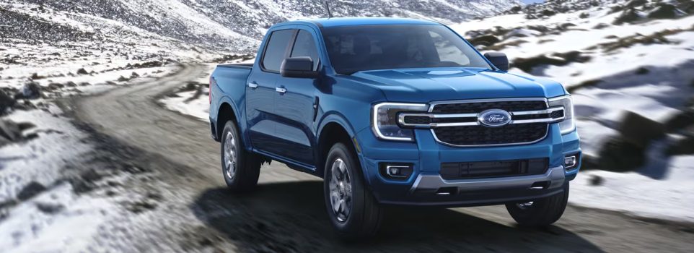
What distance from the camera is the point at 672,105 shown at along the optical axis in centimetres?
1079

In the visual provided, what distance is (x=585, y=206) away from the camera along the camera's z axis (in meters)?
7.44

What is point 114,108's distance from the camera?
62.4 ft

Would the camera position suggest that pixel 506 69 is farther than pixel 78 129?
No

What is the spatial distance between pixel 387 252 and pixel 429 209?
1.41ft

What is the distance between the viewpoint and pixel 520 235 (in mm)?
6090

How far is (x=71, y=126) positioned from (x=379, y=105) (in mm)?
10720

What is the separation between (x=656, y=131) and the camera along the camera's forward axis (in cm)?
940

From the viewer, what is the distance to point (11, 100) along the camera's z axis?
59.7 feet

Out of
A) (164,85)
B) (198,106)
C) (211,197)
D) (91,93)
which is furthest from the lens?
(164,85)

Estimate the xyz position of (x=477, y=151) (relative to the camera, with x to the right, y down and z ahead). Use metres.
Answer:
(0.83, 0.16, 5.23)

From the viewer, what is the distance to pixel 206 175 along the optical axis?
31.1 feet

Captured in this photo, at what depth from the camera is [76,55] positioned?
78.5 meters

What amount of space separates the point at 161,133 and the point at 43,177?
5089mm

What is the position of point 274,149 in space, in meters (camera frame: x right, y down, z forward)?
(-0.63, 0.20, 7.24)

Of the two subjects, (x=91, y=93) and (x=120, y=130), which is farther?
(x=91, y=93)

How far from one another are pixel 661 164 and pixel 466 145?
170 inches

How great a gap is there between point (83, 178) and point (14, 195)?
114 centimetres

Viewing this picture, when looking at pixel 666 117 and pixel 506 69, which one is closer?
pixel 506 69

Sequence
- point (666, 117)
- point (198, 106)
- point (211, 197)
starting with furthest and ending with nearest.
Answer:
point (198, 106) → point (666, 117) → point (211, 197)

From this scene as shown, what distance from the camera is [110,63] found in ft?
211

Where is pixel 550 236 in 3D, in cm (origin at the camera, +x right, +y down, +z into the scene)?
(149, 80, 607)

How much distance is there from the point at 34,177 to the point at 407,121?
516cm
